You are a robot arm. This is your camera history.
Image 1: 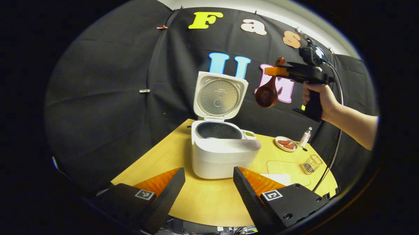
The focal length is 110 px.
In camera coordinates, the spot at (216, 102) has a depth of 0.56 meters.
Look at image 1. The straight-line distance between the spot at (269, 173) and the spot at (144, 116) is 1.04 meters.
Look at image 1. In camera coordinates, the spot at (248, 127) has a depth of 0.93 meters.
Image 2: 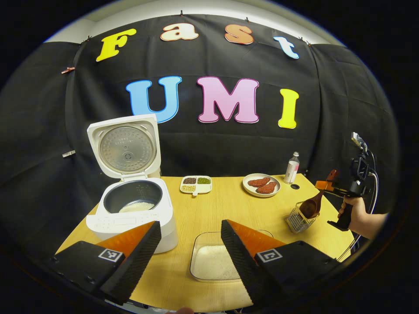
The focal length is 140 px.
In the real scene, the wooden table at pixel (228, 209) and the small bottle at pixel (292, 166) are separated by 0.43 meters, point to point.
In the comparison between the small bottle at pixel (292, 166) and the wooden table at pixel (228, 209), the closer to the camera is the wooden table.
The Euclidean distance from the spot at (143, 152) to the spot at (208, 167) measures 0.48 meters.
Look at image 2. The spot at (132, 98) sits 0.68 meters from the camera.
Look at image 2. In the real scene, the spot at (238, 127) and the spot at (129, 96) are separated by 0.69 meters, point to point.
